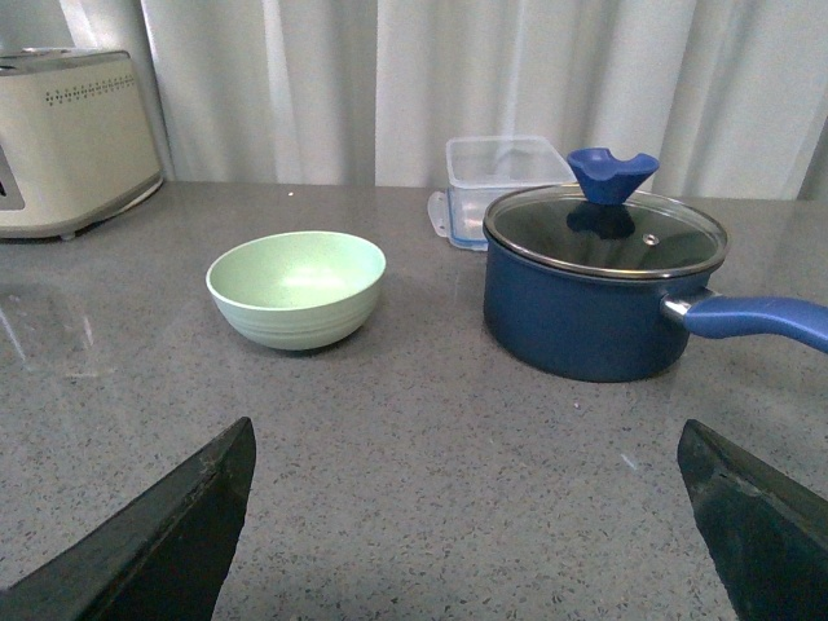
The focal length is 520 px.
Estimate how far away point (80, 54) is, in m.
0.577
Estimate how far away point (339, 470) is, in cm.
28.8
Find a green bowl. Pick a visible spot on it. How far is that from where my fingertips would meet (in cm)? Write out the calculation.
Where the fingertips would meet: at (455, 432), depth ≈ 10.0 cm
Green bowl: at (294, 291), depth ≈ 43.9 cm
Forward = object depth - fingertip depth = 43.9 - 10.0 = 33.9 cm
Right of the fingertips ≈ -11.0 cm
Down from the fingertips ≈ -4.4 cm
Total distance = √(forward² + right² + down²) = √(33.9² + (-11.0)² + (-4.4)²) = 35.9 cm
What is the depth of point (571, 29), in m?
0.620
